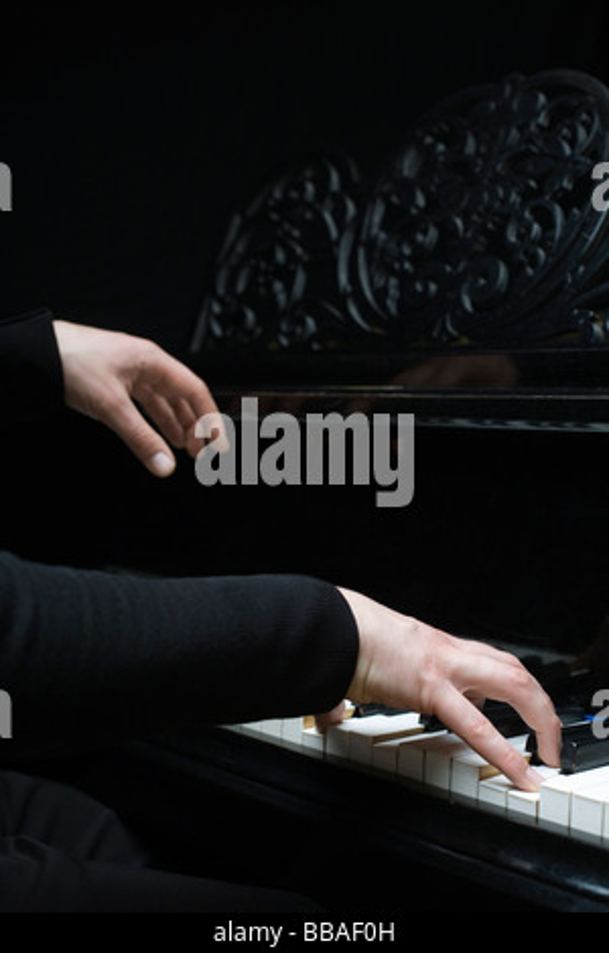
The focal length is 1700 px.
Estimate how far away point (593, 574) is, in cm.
138.7
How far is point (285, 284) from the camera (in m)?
1.720
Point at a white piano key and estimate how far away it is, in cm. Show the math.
Position in the image: (476, 771)
Edges: (451, 789), (526, 735)
Span in the image = sqrt((526 - 451)**2 + (789 - 735)**2) = 92 px
Actual span ~ 6.5 cm
Depth = focal length * actual span / span in the image = 1700 * 6.5 / 92 = 120.1 cm
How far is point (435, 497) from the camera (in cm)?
150.5
